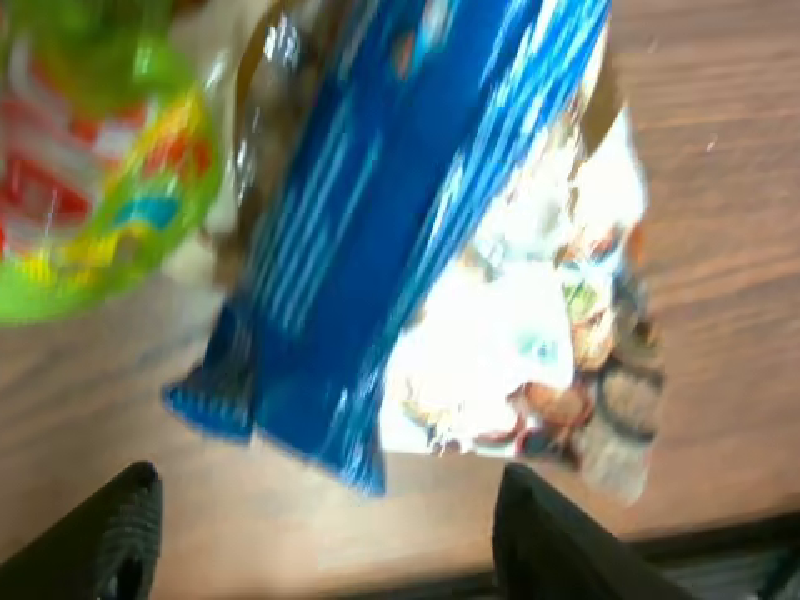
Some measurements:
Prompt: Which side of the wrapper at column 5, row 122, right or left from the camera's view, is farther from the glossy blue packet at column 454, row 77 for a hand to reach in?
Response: left

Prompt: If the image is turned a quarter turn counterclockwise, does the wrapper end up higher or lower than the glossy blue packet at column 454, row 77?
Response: lower

